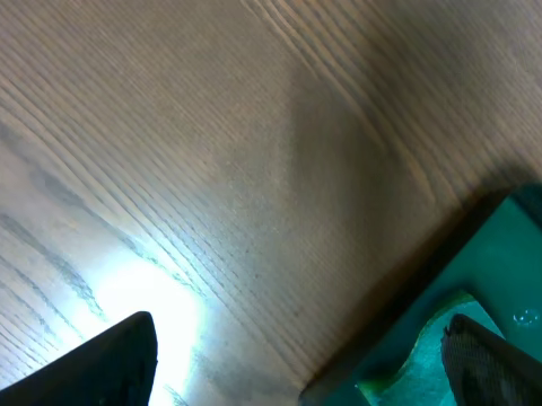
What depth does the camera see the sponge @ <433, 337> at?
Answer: roughly 26.9 cm
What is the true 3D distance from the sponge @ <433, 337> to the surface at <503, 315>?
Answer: roughly 8.1 cm
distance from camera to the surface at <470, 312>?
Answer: roughly 26.4 cm
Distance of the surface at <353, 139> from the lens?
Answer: roughly 28.9 cm
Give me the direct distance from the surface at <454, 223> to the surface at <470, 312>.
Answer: roughly 7.3 cm
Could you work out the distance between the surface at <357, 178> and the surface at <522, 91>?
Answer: roughly 16.5 cm
